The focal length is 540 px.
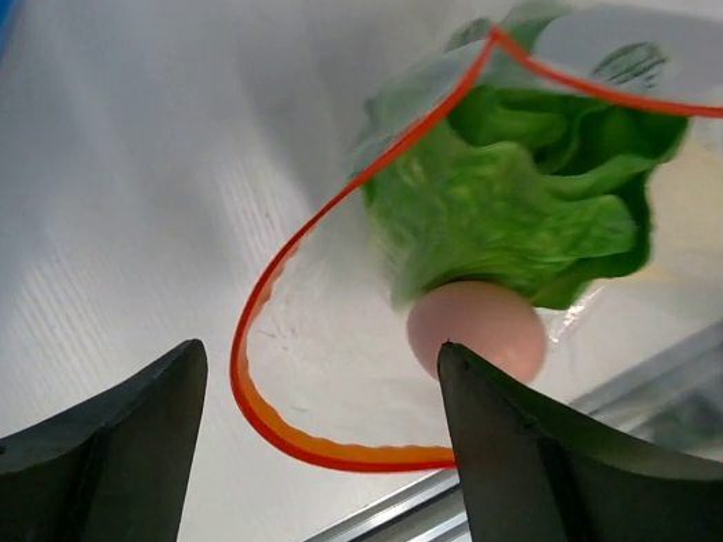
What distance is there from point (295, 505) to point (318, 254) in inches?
6.66

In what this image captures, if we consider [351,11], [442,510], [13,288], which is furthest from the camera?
[442,510]

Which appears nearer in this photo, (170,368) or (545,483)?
(545,483)

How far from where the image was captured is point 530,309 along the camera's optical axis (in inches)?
8.10

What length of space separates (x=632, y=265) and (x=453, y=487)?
10.36 inches

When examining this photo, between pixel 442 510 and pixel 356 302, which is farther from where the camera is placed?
pixel 442 510

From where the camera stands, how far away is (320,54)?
1.010ft

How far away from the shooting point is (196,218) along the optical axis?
0.30 meters

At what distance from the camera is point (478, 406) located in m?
0.11

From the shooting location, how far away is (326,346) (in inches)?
13.38

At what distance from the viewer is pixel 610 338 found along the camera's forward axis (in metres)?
0.42

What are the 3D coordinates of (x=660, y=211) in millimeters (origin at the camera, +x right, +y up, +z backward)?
(224, 44, -416)

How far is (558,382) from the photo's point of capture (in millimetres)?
411

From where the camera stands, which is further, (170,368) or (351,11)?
(351,11)

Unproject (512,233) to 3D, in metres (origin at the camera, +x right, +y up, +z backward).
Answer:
(0.051, 0.013, -0.187)

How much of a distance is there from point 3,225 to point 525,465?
281 millimetres

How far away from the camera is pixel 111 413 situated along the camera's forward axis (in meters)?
0.09

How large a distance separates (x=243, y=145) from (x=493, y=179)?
6.67 inches

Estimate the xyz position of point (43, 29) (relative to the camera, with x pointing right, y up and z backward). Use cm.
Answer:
(-15.7, 11.9, -25.8)

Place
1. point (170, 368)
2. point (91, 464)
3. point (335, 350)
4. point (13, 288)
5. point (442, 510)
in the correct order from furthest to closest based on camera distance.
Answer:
point (442, 510), point (335, 350), point (13, 288), point (170, 368), point (91, 464)

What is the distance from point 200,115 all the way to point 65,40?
7.3 centimetres

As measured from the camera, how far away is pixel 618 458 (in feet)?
0.24

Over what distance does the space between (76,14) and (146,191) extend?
9.2 cm
